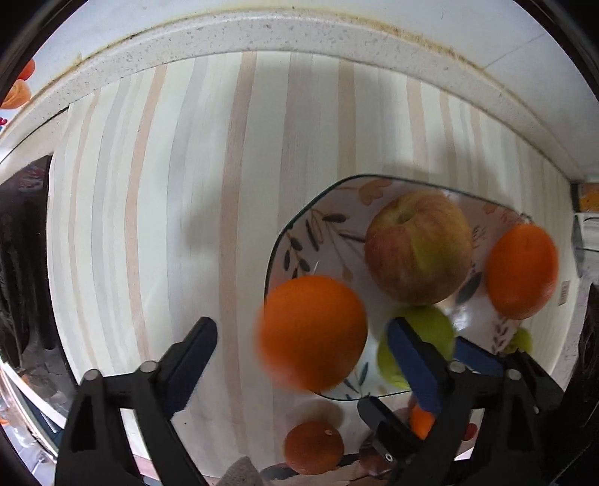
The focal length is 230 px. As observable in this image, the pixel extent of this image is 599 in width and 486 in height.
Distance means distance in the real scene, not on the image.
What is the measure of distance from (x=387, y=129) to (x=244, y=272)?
15.3cm

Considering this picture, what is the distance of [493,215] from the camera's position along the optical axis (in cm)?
14.7

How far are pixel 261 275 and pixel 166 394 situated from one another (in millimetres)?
104

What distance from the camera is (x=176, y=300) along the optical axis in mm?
150

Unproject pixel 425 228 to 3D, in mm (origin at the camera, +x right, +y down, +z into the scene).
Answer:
(58, -12, 96)

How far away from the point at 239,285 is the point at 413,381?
12.2 cm

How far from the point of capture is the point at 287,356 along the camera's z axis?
0.098m

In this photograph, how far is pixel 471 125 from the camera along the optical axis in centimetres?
15.8

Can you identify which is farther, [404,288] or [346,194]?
[346,194]

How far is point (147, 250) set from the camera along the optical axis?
0.472 feet

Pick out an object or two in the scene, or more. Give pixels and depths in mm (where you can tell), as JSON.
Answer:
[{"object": "dark mandarin", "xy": [313, 446], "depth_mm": 134}, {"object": "pale stone ledge", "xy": [299, 31]}, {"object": "patterned plate", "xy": [295, 239], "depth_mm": 131}, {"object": "red-yellow apple", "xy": [417, 245], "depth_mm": 96}, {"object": "green apple", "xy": [430, 329], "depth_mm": 123}, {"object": "blurred orange", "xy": [312, 332], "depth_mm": 96}]

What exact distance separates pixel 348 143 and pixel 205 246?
0.412 ft

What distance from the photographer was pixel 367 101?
0.148 metres

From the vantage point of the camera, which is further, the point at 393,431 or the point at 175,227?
the point at 175,227

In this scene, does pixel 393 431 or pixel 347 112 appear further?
pixel 347 112

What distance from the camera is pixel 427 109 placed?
0.153 m

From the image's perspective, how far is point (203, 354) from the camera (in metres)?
0.093

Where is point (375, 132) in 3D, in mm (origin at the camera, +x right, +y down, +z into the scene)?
(57, -93, 151)
